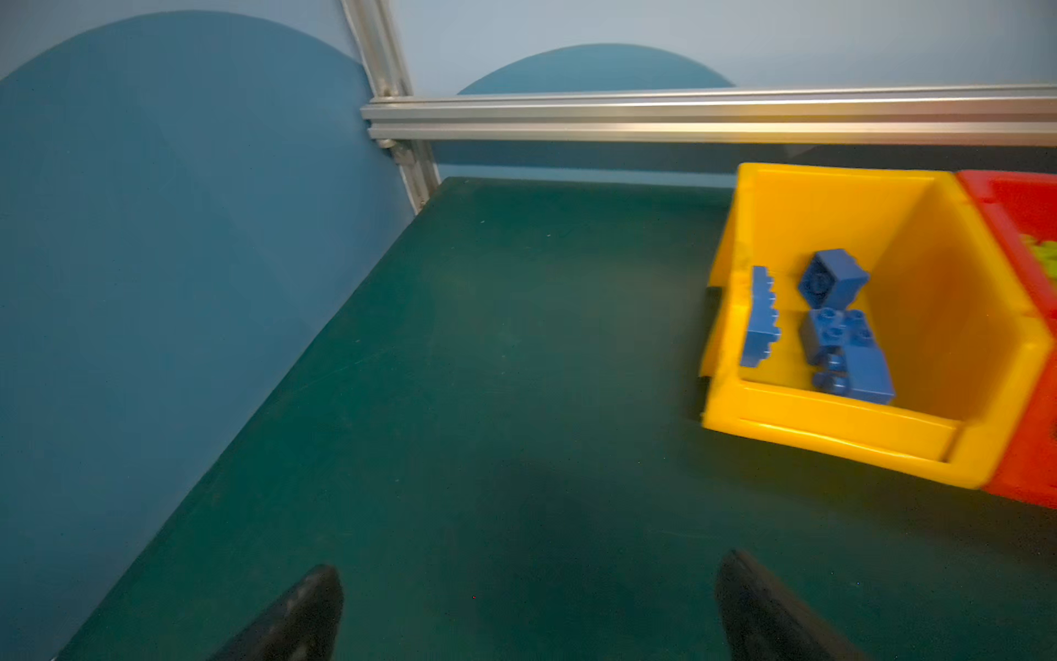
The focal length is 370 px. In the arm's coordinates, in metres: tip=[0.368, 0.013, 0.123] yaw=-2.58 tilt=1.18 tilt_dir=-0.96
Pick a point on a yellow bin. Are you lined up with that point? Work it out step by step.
Yellow bin: pixel (948, 253)
Going straight down, the gripper lands at: (542, 632)
Gap right in the image ≈ 0.238 m
Gap up in the image ≈ 0.151 m
Image right, in the arm's axes = (cos(yaw), sin(yaw)) = (cos(-2.58), sin(-2.58)) = (-0.846, -0.533)
Image up, in the arm's axes = (-sin(yaw), cos(yaw)) = (0.533, -0.846)
Move = gap right * image right + gap up * image up = 0.238 * (-0.846, -0.533) + 0.151 * (0.533, -0.846) = (-0.121, -0.255) m
Goal = tip + move = (0.368, 0.013) + (-0.121, -0.255) = (0.247, -0.242) m
Length of the move = sqrt((-0.121)^2 + (-0.255)^2) = 0.282 m
Lined up (within 0.02 m)? 0.282 >= 0.02, so no
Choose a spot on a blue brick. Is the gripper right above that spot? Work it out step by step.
Blue brick: pixel (834, 278)
Going straight down, the gripper lands at: (542, 632)
Gap right in the image ≈ 0.211 m
Gap up in the image ≈ 0.179 m
Image right, in the arm's axes = (cos(yaw), sin(yaw)) = (cos(-2.58), sin(-2.58)) = (-0.846, -0.533)
Image up, in the arm's axes = (-sin(yaw), cos(yaw)) = (0.533, -0.846)
Move = gap right * image right + gap up * image up = 0.211 * (-0.846, -0.533) + 0.179 * (0.533, -0.846) = (-0.083, -0.264) m
Goal = tip + move = (0.368, 0.013) + (-0.083, -0.264) = (0.285, -0.251) m
Length of the move = sqrt((-0.083)^2 + (-0.264)^2) = 0.277 m
Lined up (within 0.02 m)? 0.277 >= 0.02, so no
